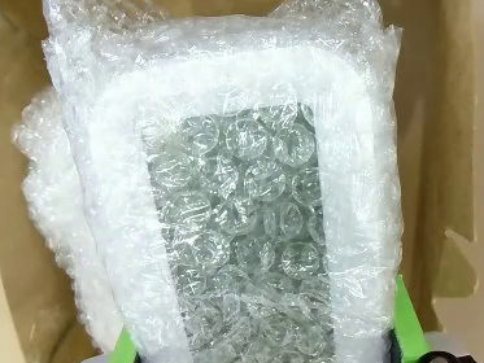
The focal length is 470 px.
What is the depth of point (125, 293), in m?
0.111
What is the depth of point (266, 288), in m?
0.111
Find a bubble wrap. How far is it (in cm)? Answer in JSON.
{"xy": [231, 138], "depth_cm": 10.1}
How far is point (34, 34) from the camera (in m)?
0.199
